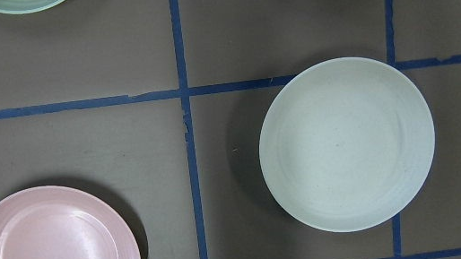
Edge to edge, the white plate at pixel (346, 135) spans 8 inches.
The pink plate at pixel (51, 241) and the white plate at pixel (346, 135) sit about 15 inches from each other.
